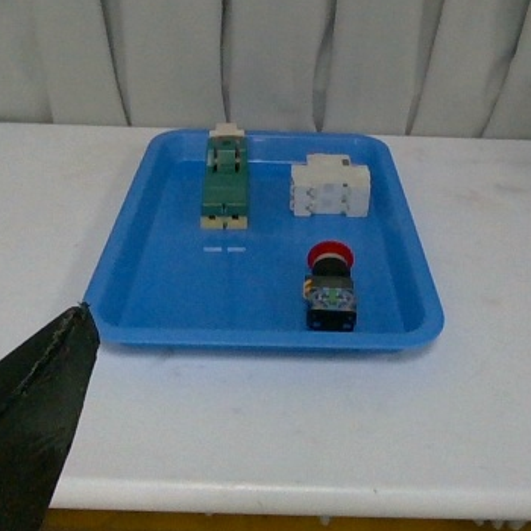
Is the gripper going to be short of the button even after moving 360 mm in the direction it points? Yes or no? no
Relative to my gripper, is the blue tray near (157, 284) on the left or the right? left
Is the gripper going to be short of the blue tray even after moving 140 mm in the direction it points? Yes or no? yes
Left or right: where is the button relative to the jaws? right
